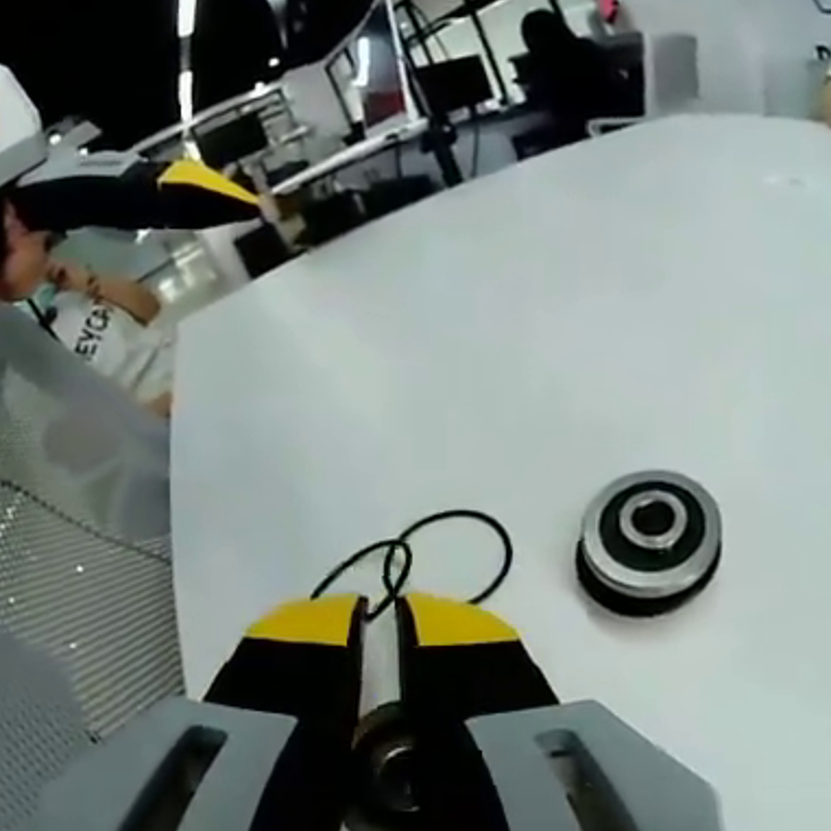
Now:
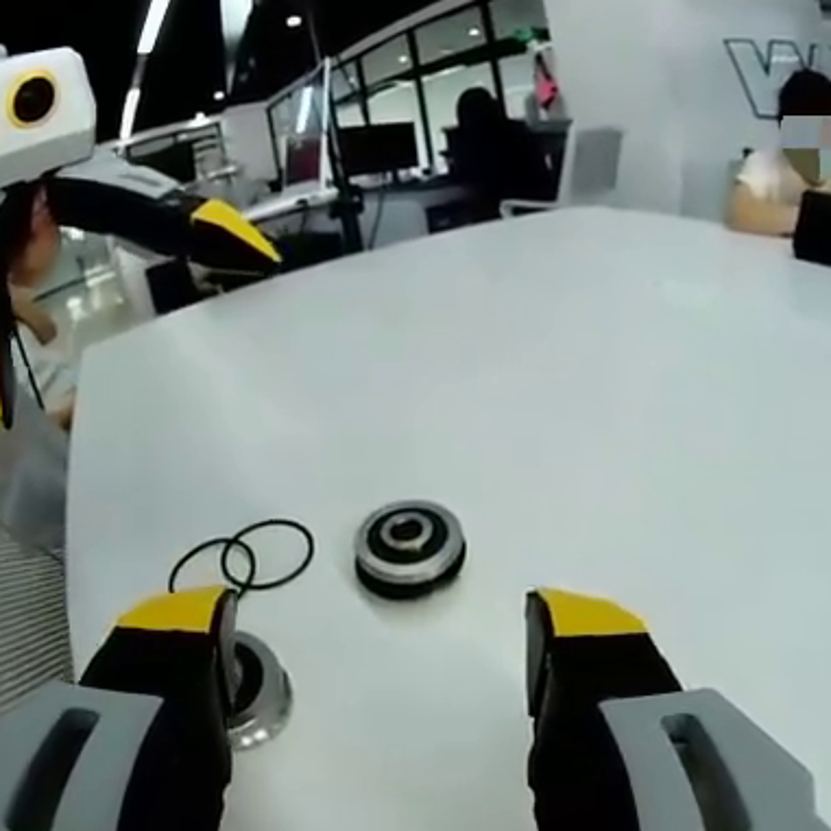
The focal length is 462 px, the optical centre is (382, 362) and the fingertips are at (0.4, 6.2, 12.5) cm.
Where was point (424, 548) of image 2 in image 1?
[677, 545]
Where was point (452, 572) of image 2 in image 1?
[707, 577]
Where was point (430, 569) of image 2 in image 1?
[685, 575]
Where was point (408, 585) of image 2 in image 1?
[655, 598]
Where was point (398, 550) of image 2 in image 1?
[643, 549]
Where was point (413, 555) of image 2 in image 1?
[663, 555]
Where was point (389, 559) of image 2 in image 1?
[630, 562]
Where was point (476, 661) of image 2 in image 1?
[741, 697]
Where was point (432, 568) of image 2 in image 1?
[688, 573]
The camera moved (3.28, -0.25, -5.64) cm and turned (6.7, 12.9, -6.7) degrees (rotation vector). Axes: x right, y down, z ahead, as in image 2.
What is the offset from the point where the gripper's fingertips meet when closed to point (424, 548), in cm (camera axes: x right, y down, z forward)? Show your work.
Match in image 1: (677, 545)
Lens distortion: too large to triangulate
Depth by eye ≈ 16.1 cm
Right of the camera ≈ 1.6 cm
Down from the camera ≈ 6.9 cm
Offset = (right, down, depth) − fingertips = (1.6, 6.9, 16.1) − (0.4, 6.2, 12.5) = (1.2, 0.7, 3.6) cm
Would closing now pinch that exact spot? no
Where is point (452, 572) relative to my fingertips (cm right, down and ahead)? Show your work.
Match in image 1: (707, 577)
Lens distortion: too large to triangulate
Depth by eye ≈ 15.8 cm
Right of the camera ≈ 2.6 cm
Down from the camera ≈ 7.8 cm
Offset = (right, down, depth) − fingertips = (2.6, 7.8, 15.8) − (0.4, 6.2, 12.5) = (2.2, 1.6, 3.3) cm
Would closing now pinch that exact spot? no
